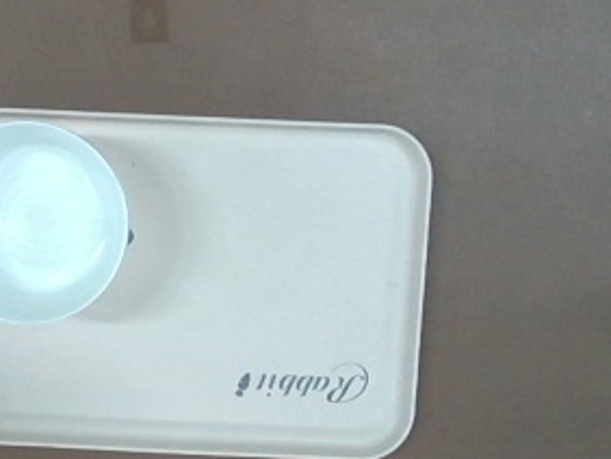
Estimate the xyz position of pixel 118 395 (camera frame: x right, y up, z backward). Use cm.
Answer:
(-12.4, -11.0, -54.3)

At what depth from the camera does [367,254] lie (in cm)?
55.9

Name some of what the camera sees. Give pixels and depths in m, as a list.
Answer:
- tray (289,265): 0.552 m
- bowl (27,221): 0.509 m

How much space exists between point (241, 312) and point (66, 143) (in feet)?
0.522

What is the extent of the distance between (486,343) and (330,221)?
0.433 feet

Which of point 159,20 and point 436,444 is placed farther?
point 436,444

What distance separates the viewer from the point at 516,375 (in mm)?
584

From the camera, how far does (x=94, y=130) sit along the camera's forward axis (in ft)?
1.718

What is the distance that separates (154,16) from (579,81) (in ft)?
0.901

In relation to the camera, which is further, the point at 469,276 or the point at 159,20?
the point at 469,276

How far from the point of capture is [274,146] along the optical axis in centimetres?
54.3

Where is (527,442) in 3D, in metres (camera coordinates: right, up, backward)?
(0.145, -0.142, -0.590)

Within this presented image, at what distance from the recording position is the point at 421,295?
0.567 metres

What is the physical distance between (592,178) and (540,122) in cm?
5.1

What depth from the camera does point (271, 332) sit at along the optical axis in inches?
21.83

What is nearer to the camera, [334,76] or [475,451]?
[334,76]

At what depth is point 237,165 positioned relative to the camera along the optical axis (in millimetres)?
541

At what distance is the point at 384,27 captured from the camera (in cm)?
54.8
